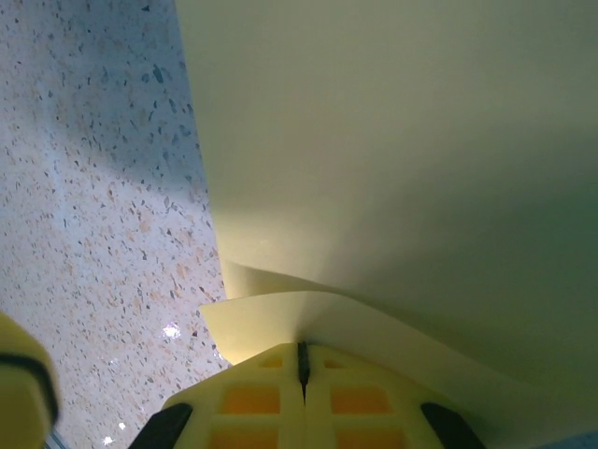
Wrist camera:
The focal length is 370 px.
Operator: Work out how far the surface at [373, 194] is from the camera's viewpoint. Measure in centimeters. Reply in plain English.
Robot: 7.1 centimetres from the camera.
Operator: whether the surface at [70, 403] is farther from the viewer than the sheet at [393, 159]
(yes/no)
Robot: Yes
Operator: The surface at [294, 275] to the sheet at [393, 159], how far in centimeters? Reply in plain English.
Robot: 3.7 centimetres
